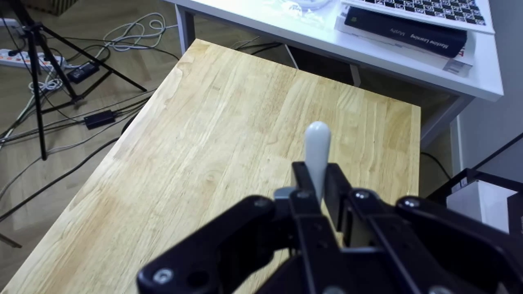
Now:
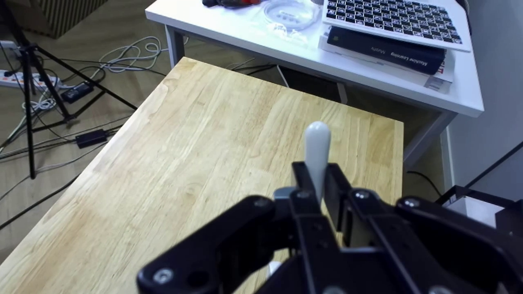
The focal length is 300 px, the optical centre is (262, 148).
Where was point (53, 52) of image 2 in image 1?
[56, 30]
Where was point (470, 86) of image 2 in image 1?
[490, 69]
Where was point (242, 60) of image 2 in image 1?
[249, 38]
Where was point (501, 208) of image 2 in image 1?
[514, 192]
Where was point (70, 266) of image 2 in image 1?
[99, 252]
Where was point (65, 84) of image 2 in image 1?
[71, 63]
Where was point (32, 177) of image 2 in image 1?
[44, 158]
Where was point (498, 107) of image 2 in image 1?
[512, 87]
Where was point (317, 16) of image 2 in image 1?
out of view
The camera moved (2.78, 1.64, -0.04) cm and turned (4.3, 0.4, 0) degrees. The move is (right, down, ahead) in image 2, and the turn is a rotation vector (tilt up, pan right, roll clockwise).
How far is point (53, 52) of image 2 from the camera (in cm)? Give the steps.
Same point in image 1: (56, 30)
Lens distortion: small
Corrected for the turn = (56, 30) rotated by (-4.3, -0.4, 0) degrees = (58, 55)
Parallax in x = 58 − 53 = 5 px, too small to triangulate
Depth by eye ≈ 167.1 cm
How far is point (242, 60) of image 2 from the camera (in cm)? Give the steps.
Same point in image 1: (249, 38)
Lens distortion: small
Corrected for the turn = (249, 38) rotated by (-4.3, -0.4, 0) degrees = (247, 63)
Parallax in x = 247 − 242 = 5 px, too small to triangulate
Depth by eye ≈ 183.4 cm
